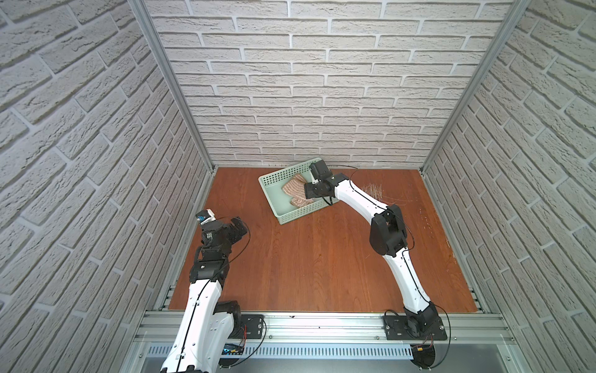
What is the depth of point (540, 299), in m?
0.648
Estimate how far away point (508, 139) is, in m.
0.749
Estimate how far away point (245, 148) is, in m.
1.177
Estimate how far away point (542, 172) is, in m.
0.637
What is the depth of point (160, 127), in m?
0.845
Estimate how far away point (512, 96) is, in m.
0.739
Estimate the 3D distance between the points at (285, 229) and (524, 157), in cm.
86.7
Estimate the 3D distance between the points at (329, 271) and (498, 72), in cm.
94.4
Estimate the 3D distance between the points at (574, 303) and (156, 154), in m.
1.313
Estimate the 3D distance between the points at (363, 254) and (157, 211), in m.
0.813
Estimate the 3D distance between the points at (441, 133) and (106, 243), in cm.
135.1
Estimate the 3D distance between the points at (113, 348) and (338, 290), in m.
0.713
